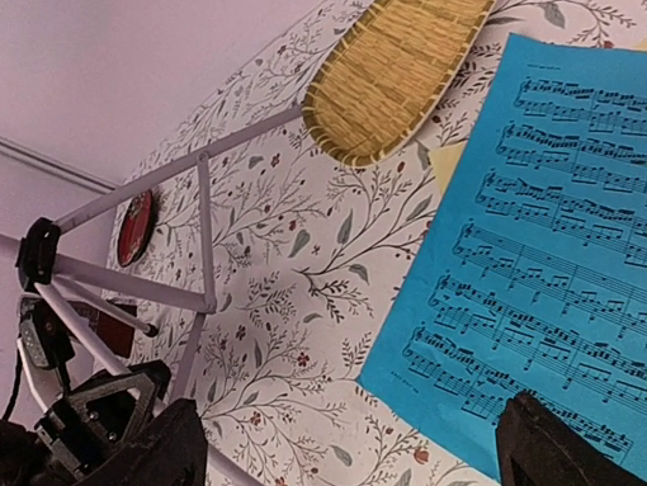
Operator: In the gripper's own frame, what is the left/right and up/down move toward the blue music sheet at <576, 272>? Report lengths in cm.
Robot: 14 right and 5 down
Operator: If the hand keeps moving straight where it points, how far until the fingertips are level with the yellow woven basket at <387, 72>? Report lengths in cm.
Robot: 36
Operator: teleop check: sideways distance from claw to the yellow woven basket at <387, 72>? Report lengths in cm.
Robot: 4 right
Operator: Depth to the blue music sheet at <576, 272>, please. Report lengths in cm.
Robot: 23
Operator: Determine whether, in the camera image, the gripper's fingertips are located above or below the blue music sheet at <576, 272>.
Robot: below
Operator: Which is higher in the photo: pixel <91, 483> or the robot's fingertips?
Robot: the robot's fingertips
